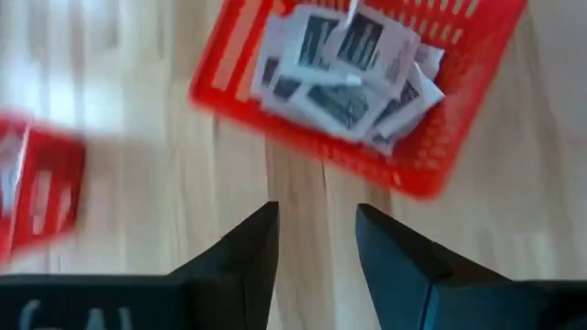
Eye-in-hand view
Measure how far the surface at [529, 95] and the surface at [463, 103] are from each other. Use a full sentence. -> The surface at [529, 95] and the surface at [463, 103] are 7.3 centimeters apart.
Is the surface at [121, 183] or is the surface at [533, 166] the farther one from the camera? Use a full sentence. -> From the camera's viewpoint, the farther of the surface at [121, 183] and the surface at [533, 166] is the surface at [121, 183].
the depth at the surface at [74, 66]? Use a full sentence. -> The surface at [74, 66] is at a depth of 29.1 centimeters.
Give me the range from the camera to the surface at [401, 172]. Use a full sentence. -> The surface at [401, 172] is at a depth of 16.0 centimeters.
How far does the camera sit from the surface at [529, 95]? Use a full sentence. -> The surface at [529, 95] sits 18.8 centimeters from the camera.
